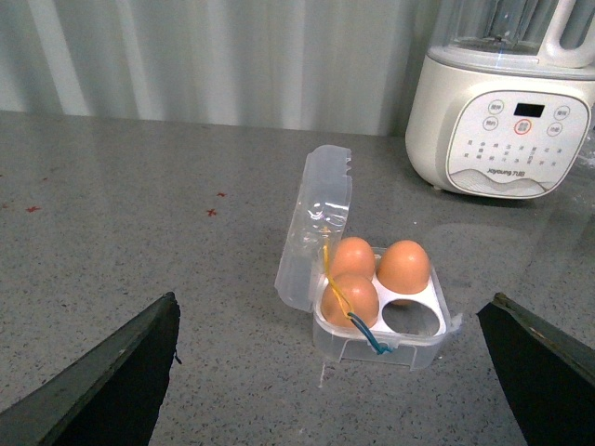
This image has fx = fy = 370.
Operator: Is it point (106,31) or point (235,428) that's closer to the camera?
Robot: Point (235,428)
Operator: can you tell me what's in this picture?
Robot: a small plastic egg holder with its clear lid open and a few brown eggs inside sits on a speckled grey surface, with a white kitchen appliance behind it and dark gripper fingers at the sides.
Operator: Check whether point (79,135) lies at a greater depth than the box at (358,350). Reply YES or NO.
Robot: YES
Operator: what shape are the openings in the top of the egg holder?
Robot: round
Operator: how far point (450,386) from the box at (358,350)
(in centimetres)
Robot: 6.9 centimetres
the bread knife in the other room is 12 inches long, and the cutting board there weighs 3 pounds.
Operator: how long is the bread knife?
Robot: the bread knife is 12 inches long.
